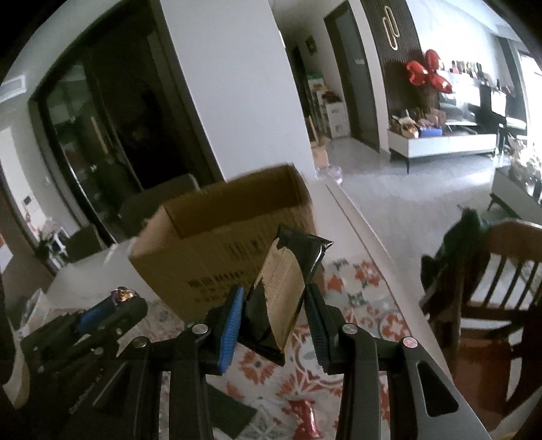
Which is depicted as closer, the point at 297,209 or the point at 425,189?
the point at 297,209

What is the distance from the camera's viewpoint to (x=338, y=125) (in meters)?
2.936

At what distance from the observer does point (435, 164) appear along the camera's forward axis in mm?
1792

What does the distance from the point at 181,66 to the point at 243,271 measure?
126.1 centimetres

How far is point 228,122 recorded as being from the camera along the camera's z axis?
42.78 inches

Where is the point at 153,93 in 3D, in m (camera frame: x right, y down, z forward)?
(-0.841, -0.977, 1.031)

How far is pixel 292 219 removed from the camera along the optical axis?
0.193 m

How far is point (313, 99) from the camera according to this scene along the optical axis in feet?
9.956

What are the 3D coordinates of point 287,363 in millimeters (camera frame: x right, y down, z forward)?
(16, 160, 221)

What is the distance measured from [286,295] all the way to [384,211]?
1.615 metres

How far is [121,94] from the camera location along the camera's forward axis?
94.1cm

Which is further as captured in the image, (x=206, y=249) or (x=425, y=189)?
(x=425, y=189)

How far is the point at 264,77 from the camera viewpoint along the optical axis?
37.09 inches

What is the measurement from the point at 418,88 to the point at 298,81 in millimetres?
2310

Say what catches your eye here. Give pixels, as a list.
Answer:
- wooden chair [491, 281]
- red wrapped snack [307, 416]

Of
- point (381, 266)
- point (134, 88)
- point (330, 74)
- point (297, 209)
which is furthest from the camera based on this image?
point (330, 74)

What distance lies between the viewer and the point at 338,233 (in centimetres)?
37.3

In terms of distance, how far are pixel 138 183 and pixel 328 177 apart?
146.4 cm
